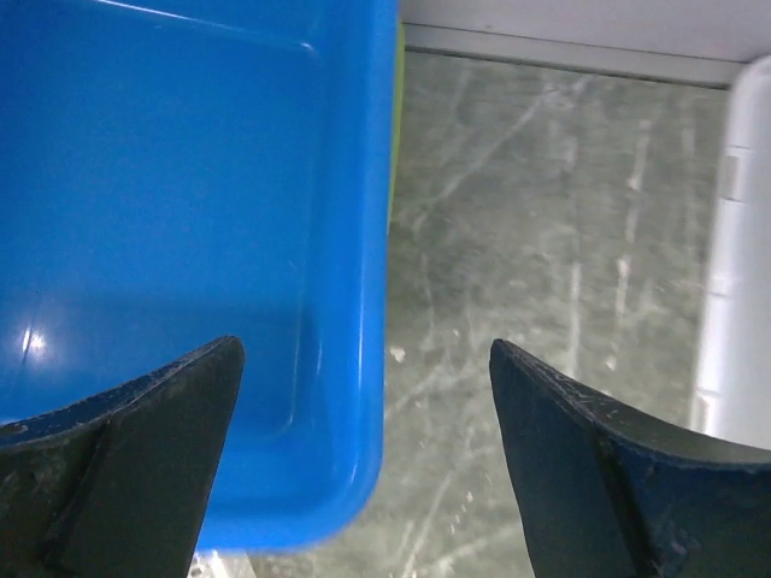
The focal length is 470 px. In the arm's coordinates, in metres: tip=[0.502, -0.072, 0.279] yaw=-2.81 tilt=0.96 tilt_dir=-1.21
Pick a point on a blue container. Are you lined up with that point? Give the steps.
Blue container: pixel (196, 145)
Where the gripper would land if it went straight down: (405, 341)
Offset right in the picture ≈ -0.163 m
Offset up in the picture ≈ 0.157 m
Picture right, in the arm's axes = (cos(yaw), sin(yaw)) = (cos(-2.81), sin(-2.81)) = (-0.946, -0.326)
Picture up, in the arm's axes = (-sin(yaw), cos(yaw)) = (0.326, -0.946)
Move = offset right · picture right + offset up · picture up = -0.163 · (-0.946, -0.326) + 0.157 · (0.326, -0.946) = (0.205, -0.095) m
Target = tip + move = (0.502, -0.072) + (0.205, -0.095) = (0.707, -0.167) m
Length of the move = √(0.205² + (-0.095)²) = 0.226 m
Lined up (within 0.02 m)? 0.226 ≥ 0.02, so no
